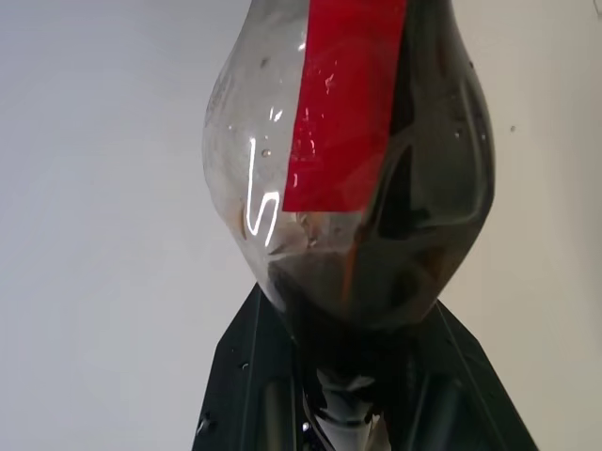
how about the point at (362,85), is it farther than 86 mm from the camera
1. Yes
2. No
2.
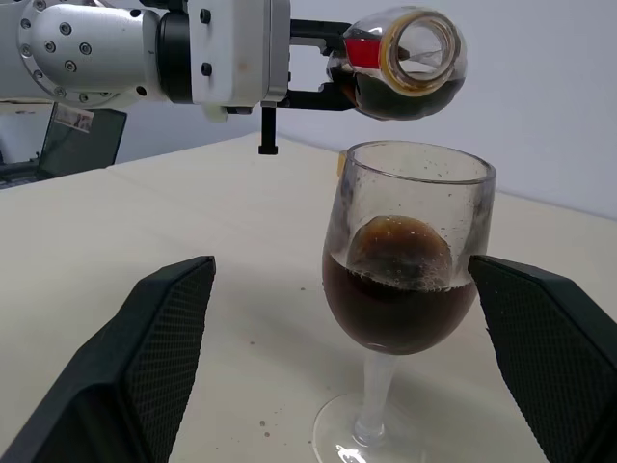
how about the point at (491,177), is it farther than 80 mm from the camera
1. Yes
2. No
1.
